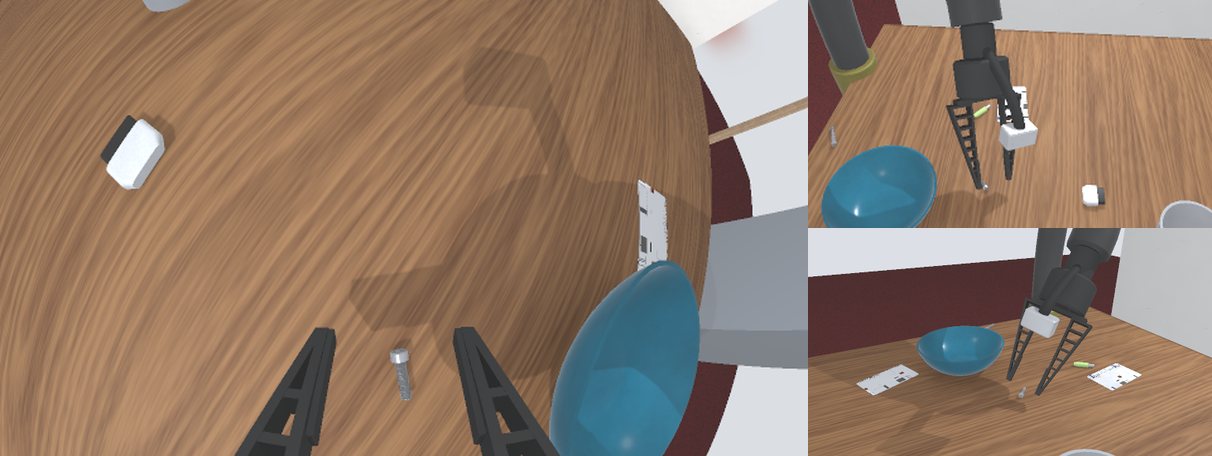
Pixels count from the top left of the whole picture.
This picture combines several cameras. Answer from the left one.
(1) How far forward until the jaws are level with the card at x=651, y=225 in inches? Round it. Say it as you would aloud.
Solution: four inches
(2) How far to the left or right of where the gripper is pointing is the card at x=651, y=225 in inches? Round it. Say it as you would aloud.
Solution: right eight inches
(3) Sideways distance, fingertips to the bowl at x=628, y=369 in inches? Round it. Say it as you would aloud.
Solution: right seven inches
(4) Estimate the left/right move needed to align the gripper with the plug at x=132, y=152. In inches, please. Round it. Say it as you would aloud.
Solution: left five inches
